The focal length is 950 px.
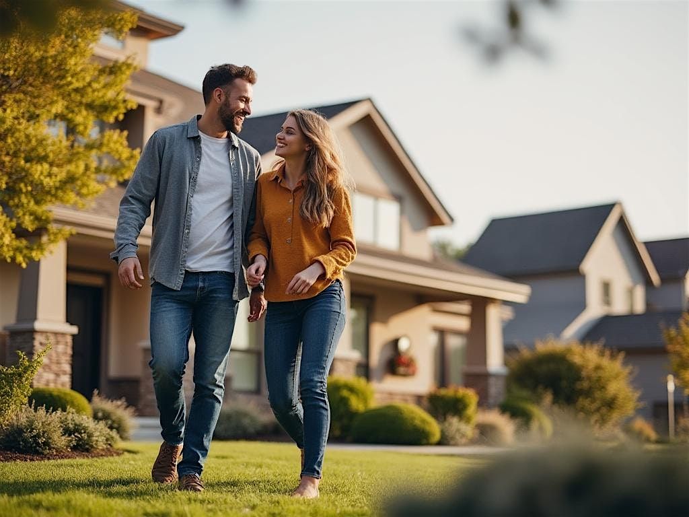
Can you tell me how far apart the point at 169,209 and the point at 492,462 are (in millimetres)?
3876

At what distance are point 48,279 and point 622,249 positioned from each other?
87.1ft

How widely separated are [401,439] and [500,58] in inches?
492

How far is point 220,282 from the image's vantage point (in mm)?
5617

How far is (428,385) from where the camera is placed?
23.0 meters

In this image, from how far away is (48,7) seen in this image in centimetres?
315

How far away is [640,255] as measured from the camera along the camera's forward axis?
35.7 metres

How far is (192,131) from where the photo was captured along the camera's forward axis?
583 cm

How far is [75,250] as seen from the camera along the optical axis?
629 inches

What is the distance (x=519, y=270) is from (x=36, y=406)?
85.2 ft

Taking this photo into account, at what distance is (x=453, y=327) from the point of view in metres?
24.9

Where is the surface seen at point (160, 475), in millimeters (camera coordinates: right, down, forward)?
(-1084, 1278, 5602)

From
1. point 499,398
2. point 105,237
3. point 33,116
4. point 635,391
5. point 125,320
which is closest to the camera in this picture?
point 33,116

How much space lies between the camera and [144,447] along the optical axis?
953 centimetres

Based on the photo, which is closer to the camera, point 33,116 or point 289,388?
point 289,388

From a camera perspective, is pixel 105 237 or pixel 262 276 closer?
pixel 262 276

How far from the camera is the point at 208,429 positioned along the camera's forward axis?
550 cm

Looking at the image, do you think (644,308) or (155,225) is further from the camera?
(644,308)

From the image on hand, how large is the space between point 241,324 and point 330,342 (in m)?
12.5

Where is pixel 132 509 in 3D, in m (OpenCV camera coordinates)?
(-0.97, 1.15, 4.37)

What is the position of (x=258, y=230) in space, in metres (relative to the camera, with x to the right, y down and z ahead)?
(-0.53, -0.17, 5.83)

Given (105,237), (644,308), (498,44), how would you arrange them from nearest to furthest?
(498,44) < (105,237) < (644,308)

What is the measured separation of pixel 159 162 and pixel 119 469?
7.05 feet
